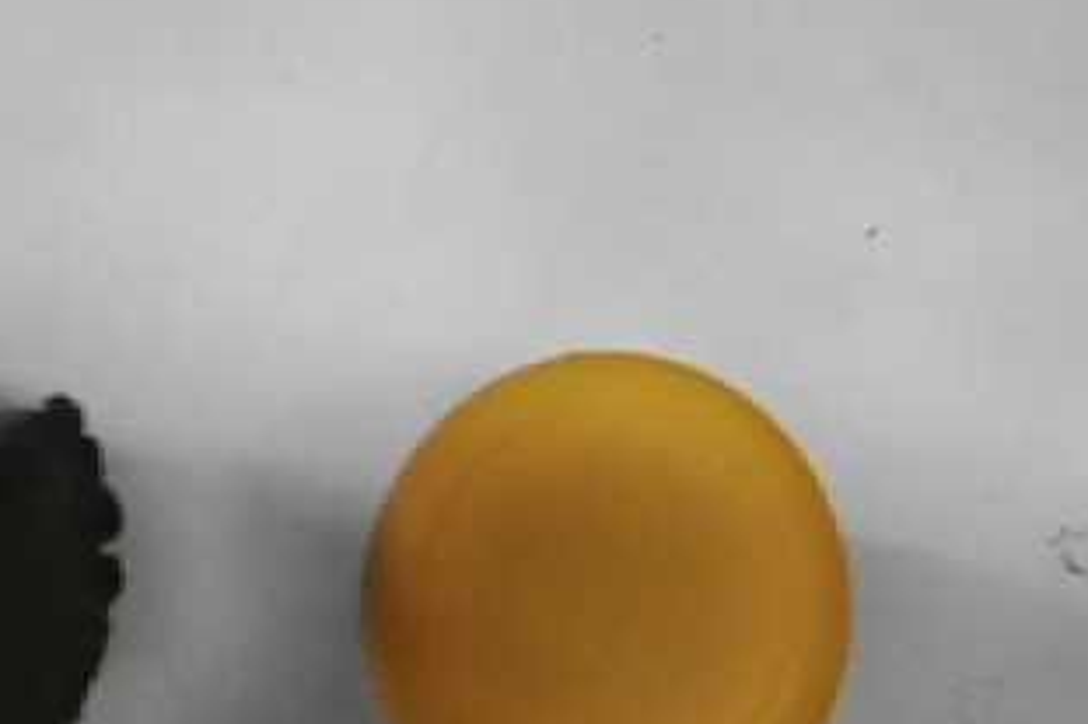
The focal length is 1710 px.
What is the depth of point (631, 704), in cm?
13.1
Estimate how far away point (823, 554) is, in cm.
13.7
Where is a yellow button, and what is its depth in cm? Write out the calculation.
Location: (606, 599)
Endpoints: (365, 608), (848, 608)
Span in the image = 848 − 365 = 483 px
Real span ≈ 3.8 cm
Depth = focal length × real span ÷ span in the image = 1710 × 3.8 ÷ 483 = 13.5 cm
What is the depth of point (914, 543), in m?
0.21
